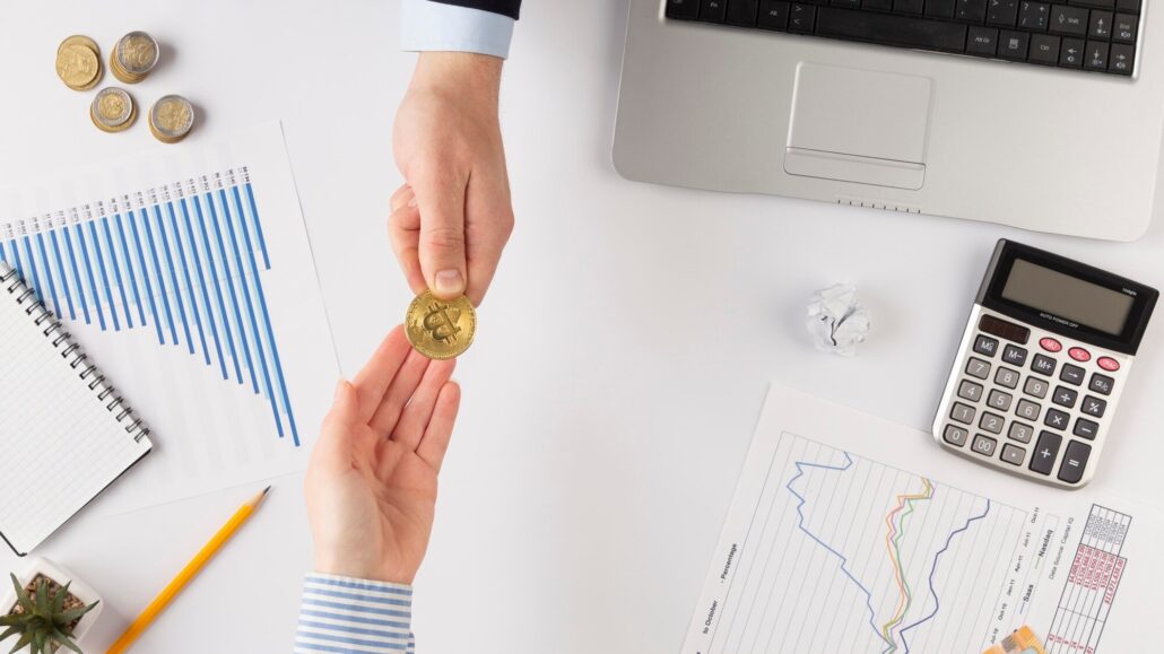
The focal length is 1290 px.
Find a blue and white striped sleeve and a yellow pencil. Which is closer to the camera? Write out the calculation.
Blue and white striped sleeve: pixel (354, 616), depth ≈ 66.8 cm
Yellow pencil: pixel (187, 574), depth ≈ 73.6 cm
Comparison: 66.8 < 73.6
Answer: blue and white striped sleeve
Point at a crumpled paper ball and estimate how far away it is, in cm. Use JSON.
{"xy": [837, 320], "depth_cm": 72.1}
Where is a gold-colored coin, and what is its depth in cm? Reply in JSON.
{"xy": [440, 325], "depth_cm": 69.7}
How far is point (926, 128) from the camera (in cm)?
72.3
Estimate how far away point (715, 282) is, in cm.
74.8
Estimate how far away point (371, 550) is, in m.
0.67
